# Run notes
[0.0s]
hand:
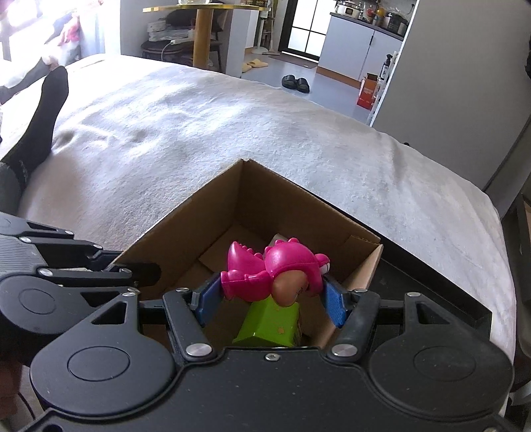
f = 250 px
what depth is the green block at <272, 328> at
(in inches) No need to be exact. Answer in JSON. {"answer_in": 7}
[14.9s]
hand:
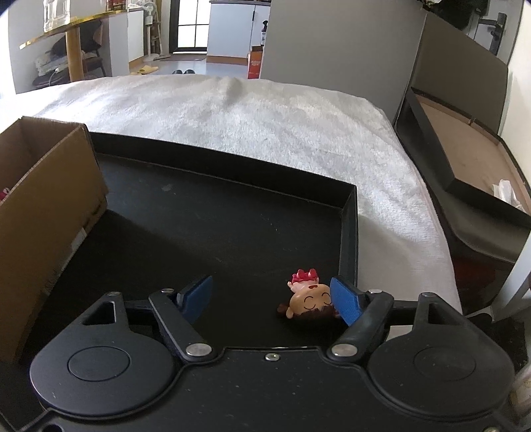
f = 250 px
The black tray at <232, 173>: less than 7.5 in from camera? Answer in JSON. {"answer": false}
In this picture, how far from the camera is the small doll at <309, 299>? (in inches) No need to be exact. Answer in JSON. {"answer_in": 6}
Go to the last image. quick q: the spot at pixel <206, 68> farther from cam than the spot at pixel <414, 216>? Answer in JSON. {"answer": true}
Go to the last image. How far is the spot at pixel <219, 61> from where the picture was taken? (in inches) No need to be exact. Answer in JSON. {"answer_in": 90}
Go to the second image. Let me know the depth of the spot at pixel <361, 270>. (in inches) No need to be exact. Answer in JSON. {"answer_in": 8}
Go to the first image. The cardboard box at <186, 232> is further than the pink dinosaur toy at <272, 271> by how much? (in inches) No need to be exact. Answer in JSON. {"answer_in": 3}
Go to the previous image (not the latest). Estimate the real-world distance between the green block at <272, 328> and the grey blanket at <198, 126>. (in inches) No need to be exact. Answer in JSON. {"answer_in": 16}
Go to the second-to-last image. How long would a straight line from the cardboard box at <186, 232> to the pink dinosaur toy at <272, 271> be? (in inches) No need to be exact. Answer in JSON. {"answer_in": 5}
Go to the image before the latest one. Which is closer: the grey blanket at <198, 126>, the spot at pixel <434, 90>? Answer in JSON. {"answer": "grey blanket at <198, 126>"}
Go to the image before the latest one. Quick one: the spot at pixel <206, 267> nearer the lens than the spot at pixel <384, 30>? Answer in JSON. {"answer": true}
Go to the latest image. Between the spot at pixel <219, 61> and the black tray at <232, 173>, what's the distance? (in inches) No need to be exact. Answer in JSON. {"answer_in": 106}
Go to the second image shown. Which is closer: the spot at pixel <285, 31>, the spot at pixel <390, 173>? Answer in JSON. {"answer": "spot at pixel <390, 173>"}
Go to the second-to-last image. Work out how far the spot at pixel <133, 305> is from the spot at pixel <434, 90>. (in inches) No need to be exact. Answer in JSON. {"answer_in": 63}
